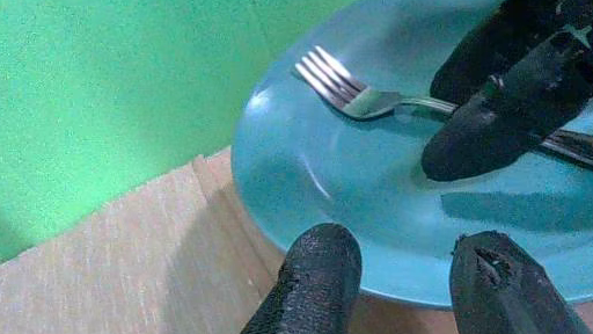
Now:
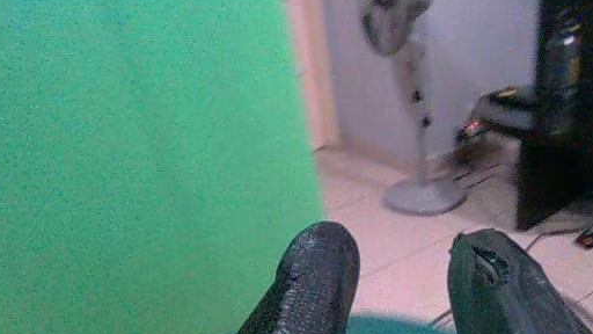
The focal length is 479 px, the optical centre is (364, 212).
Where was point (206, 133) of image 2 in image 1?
out of view
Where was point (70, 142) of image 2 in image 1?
out of view
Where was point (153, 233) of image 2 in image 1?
out of view
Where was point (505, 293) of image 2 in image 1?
on the gripper
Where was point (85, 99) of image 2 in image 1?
out of view
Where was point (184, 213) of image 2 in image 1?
out of view
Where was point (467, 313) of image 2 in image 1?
on the gripper
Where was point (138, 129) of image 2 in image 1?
out of view
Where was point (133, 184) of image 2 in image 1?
out of view
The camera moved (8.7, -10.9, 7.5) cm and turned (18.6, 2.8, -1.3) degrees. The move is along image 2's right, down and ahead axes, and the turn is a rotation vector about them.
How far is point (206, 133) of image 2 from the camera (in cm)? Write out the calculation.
Same point in image 1: out of view, so can't triangulate
Estimated depth ≈ 27.6 cm
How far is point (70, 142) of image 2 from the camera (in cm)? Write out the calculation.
Same point in image 1: out of view, so can't triangulate
Estimated depth ≈ 24.0 cm
